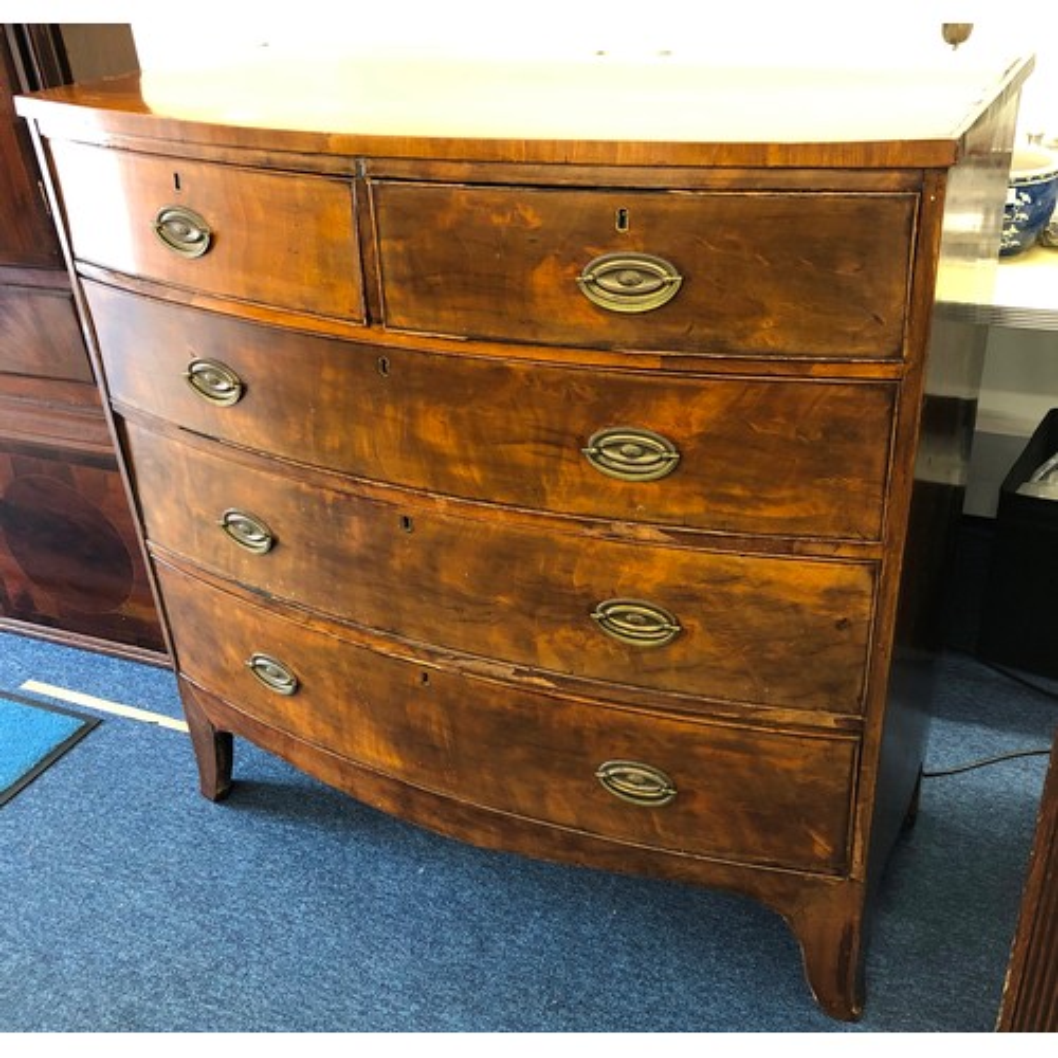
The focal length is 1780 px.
(1) Is the drawer front @ (519, 424) nearer than 91 cm to the camera or not?
A. No B. Yes
Solution: A
(2) What's the distance from my viewpoint to the top drawer @ (648, 269)?
A. 687 cm B. 350 cm C. 178 cm
Solution: C
(3) Is point (688, 335) at a shallower depth than the bottom drawer @ (527, 743)?
A. No B. Yes
Solution: B
(4) Of point (466, 788) and point (819, 515), which one is farther from the camera?
A. point (819, 515) B. point (466, 788)
Solution: B
(5) Tell me how far into the scene point (157, 153) sits, measured from the camera.
A. 200 cm B. 327 cm
Solution: A
